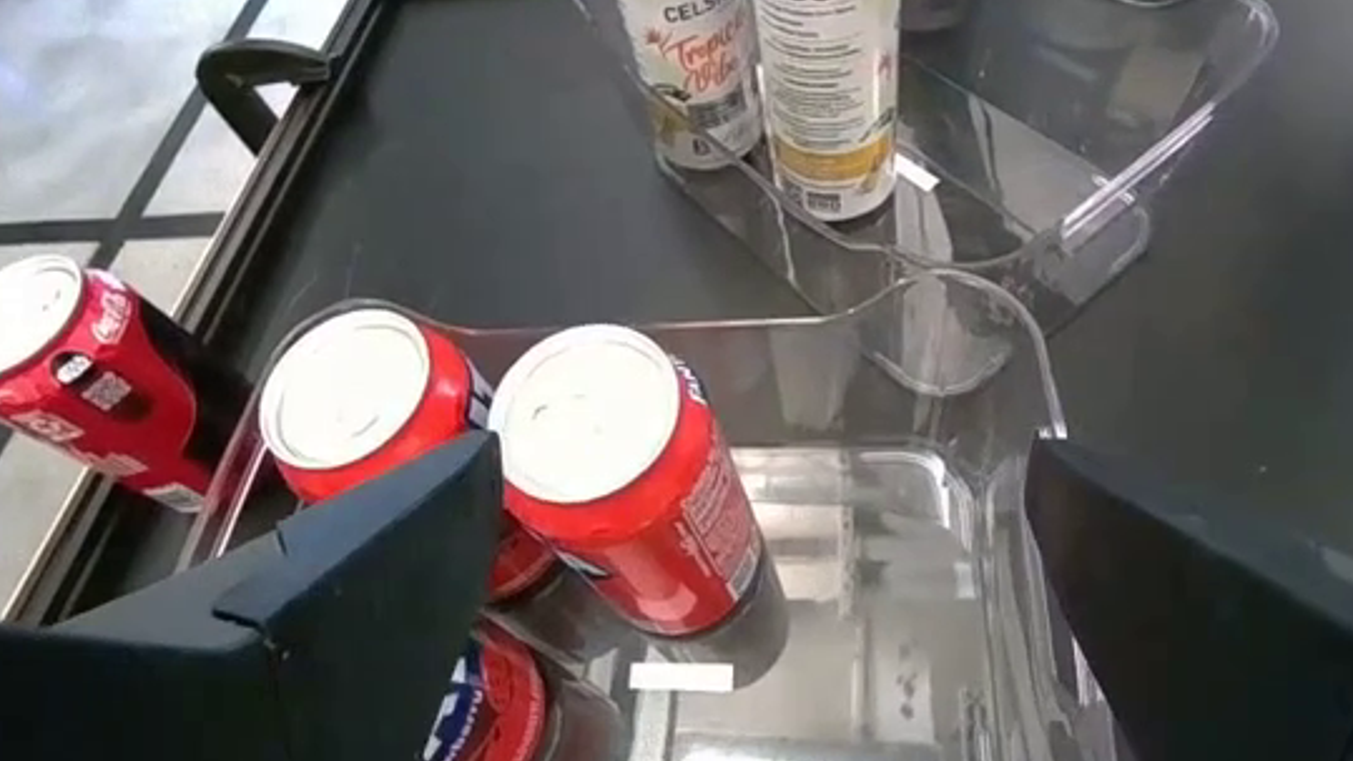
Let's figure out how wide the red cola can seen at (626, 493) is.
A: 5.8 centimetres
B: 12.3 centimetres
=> A
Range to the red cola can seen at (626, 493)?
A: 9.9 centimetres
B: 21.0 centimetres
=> B
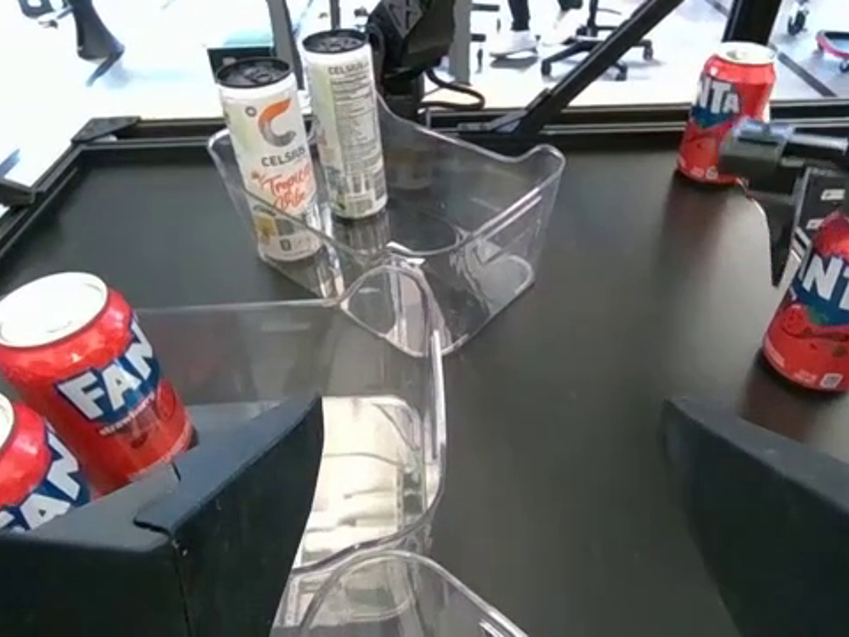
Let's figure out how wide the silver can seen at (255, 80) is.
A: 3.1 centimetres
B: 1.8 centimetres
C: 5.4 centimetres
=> C
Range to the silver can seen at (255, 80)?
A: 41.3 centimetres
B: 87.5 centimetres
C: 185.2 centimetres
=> A
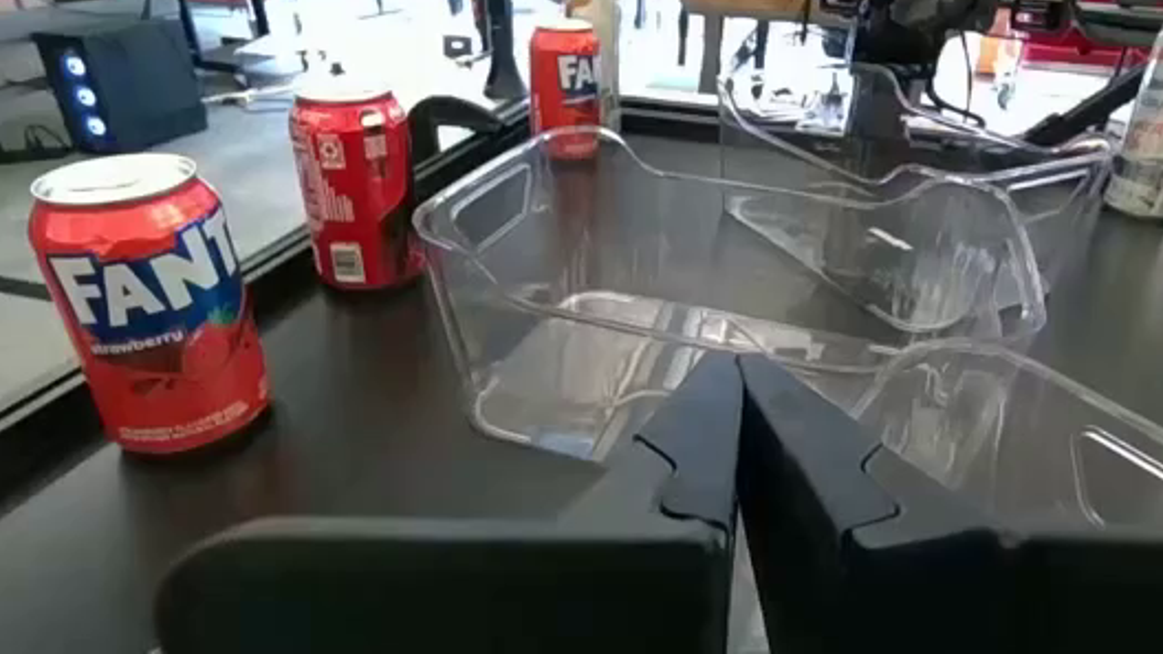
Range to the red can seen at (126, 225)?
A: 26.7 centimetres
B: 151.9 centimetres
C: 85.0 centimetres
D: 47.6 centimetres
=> A
